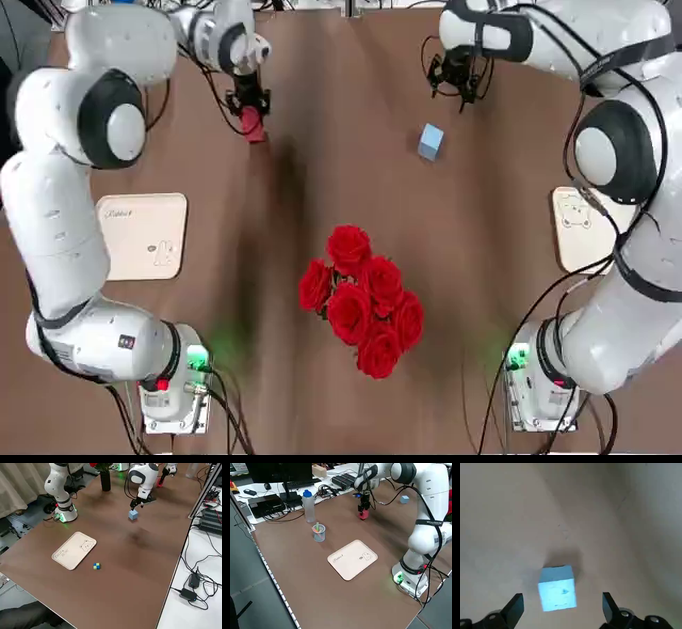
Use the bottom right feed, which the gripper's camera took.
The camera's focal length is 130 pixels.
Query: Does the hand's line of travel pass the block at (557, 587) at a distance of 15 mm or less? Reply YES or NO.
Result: NO
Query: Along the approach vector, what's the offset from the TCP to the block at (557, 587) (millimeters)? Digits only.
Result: 76
